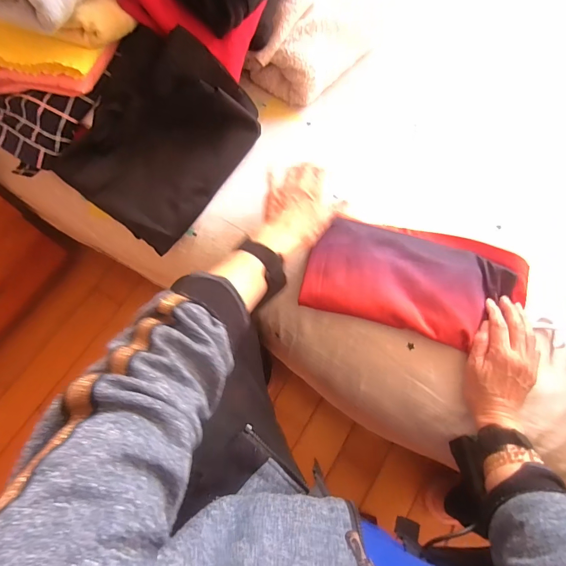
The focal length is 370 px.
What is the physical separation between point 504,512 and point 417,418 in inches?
6.21

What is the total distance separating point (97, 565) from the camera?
0.17 meters

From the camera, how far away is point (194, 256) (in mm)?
574

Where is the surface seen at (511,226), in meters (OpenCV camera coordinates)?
(0.357, -0.088, 0.581)

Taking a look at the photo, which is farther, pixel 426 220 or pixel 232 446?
pixel 426 220

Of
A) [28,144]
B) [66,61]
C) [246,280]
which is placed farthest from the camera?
[28,144]

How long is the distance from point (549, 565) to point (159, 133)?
25.29 inches

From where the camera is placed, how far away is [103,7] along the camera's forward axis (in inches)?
17.86

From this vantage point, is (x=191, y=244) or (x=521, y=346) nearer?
(x=521, y=346)

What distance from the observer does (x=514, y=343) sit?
1.558 ft

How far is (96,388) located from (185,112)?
40.8 centimetres

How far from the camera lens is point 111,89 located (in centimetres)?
52.0

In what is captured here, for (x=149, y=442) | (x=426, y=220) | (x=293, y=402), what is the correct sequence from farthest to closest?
(x=293, y=402)
(x=426, y=220)
(x=149, y=442)

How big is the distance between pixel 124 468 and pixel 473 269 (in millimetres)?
491

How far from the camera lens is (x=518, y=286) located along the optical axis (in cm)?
52.4

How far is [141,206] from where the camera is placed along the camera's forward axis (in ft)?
1.76

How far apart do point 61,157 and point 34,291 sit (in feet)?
1.51

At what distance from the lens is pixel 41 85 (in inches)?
19.82

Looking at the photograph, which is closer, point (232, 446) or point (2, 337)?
point (232, 446)

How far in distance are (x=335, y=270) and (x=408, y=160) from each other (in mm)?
272

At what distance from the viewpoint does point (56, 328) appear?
934 millimetres

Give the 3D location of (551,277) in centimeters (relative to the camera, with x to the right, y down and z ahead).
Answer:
(39.5, -0.9, 54.9)

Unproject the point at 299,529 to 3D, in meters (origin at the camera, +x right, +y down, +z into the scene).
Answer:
(0.012, 0.176, 0.265)
